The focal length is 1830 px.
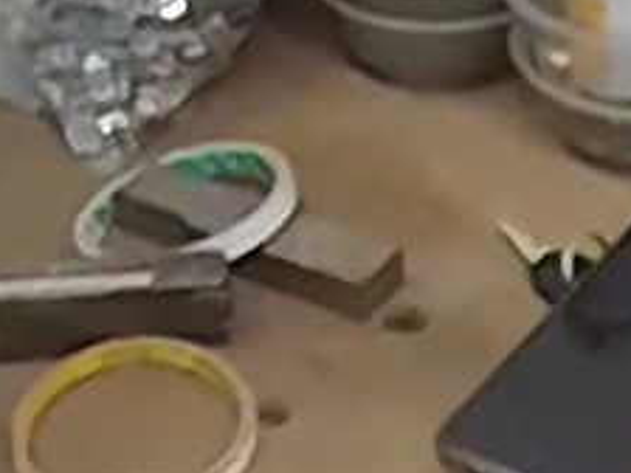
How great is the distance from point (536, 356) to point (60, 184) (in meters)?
0.21

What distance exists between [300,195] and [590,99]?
0.12m

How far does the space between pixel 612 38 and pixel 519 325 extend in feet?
0.40

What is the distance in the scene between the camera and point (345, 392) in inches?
26.02

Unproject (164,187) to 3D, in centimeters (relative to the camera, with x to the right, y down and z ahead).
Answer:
(-5.9, -2.0, 73.4)

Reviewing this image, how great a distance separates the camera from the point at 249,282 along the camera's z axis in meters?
0.69

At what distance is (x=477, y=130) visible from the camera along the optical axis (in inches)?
30.45

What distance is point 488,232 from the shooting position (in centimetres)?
70.8

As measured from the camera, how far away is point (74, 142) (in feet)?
2.53

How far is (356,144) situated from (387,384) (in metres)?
0.13

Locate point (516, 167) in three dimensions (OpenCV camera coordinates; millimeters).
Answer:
(82, -28, 744)

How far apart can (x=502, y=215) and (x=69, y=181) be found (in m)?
0.18

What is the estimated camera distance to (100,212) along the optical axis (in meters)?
0.73

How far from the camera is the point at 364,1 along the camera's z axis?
0.78 meters

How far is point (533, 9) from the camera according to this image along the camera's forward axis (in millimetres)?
737

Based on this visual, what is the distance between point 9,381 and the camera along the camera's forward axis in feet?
2.15

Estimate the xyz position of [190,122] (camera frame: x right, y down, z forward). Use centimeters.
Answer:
(-5.3, -4.9, 79.2)
